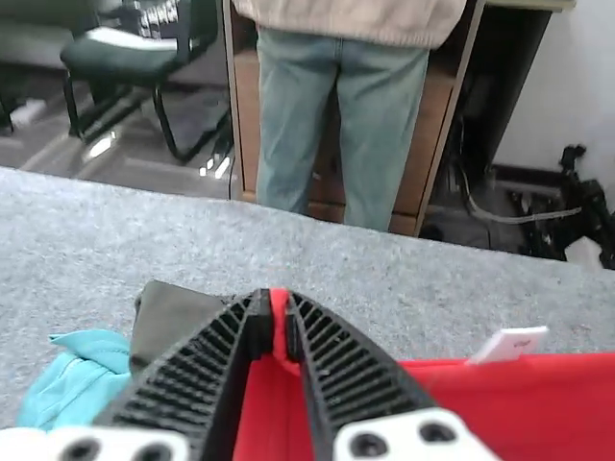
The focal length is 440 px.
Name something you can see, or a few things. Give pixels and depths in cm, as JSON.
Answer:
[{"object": "dark cloth", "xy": [168, 311], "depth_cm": 26.4}, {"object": "crumpled teal shirt", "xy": [72, 378], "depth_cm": 25.4}]

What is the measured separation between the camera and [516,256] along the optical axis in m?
0.393

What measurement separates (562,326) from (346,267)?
6.75 inches

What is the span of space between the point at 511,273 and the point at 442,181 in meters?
1.301

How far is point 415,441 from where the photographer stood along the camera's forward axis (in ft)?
0.233

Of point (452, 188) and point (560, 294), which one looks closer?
point (560, 294)

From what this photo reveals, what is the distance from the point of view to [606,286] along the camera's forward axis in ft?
1.216

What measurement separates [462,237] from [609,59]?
0.648 metres

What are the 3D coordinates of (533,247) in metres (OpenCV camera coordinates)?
(0.724, 0.063, 1.340)

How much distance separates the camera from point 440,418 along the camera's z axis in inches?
2.99

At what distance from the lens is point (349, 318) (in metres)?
0.334

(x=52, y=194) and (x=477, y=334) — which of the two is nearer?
(x=477, y=334)

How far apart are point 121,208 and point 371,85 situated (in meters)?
0.522

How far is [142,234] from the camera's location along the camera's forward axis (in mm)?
393

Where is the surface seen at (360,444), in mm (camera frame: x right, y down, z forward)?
(11, 36, 73)

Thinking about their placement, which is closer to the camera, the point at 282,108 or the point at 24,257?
the point at 24,257

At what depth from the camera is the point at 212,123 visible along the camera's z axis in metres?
1.762

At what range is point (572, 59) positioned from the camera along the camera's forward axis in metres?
1.295
